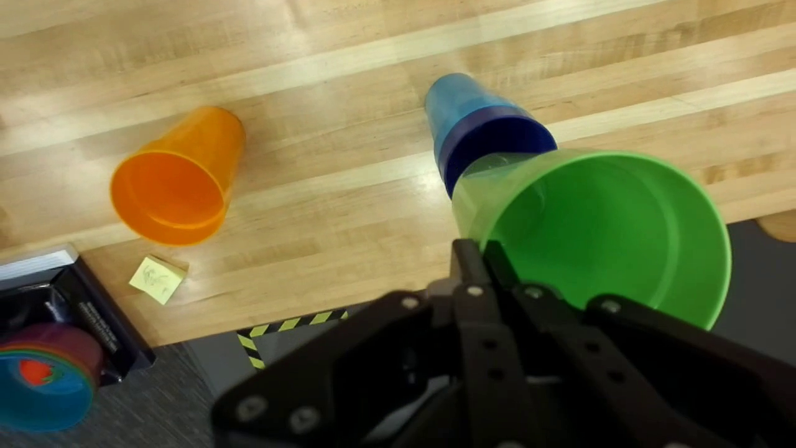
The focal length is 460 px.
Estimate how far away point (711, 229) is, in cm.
17.2
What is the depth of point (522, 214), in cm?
30.7
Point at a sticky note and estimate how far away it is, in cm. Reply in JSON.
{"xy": [157, 279], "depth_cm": 56.6}
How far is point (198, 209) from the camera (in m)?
0.433
